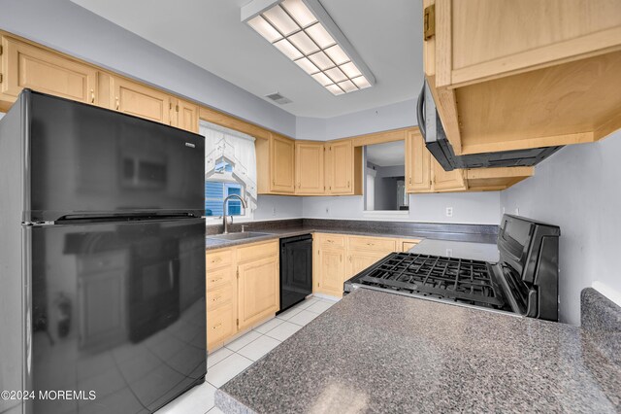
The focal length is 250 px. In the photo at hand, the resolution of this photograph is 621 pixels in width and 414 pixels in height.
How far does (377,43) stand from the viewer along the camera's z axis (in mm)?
2049

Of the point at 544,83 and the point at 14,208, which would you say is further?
the point at 14,208

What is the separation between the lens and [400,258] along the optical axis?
5.41 ft

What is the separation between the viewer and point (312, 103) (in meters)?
3.28

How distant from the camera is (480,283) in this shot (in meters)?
1.13

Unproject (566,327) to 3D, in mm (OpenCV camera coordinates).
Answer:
(700, 328, 690)

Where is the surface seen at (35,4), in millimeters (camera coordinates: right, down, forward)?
(-1637, -1204, 1500)

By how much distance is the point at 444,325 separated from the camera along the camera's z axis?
72 cm

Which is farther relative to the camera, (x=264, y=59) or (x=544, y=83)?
(x=264, y=59)

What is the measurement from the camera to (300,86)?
111 inches

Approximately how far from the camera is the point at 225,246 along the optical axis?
228cm

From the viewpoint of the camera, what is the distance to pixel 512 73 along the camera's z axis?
15.5 inches

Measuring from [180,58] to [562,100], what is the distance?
2.67 m

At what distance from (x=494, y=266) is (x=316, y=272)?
2305 mm

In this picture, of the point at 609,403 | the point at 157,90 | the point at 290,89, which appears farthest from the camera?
the point at 290,89

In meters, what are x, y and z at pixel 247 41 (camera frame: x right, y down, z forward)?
(-0.50, -1.33, 2.03)

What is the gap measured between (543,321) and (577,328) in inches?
2.8

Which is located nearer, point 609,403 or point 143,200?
point 609,403

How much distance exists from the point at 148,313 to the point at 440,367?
1477mm

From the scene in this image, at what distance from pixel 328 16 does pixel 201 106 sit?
56.4 inches

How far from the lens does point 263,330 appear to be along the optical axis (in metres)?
2.61

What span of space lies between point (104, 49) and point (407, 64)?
244 centimetres

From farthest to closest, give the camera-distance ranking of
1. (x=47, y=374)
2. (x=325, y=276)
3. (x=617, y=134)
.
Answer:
1. (x=325, y=276)
2. (x=47, y=374)
3. (x=617, y=134)
